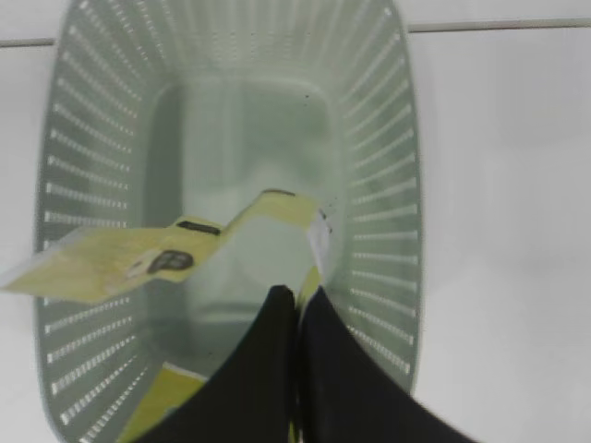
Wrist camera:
Range to the spot at pixel x=186, y=311? -> 10.3 inches
Camera distance of the spot at pixel x=479, y=37? -> 11.3 inches
How far is the spot at pixel x=561, y=338 from me, looking through this camera? -> 10.9 inches
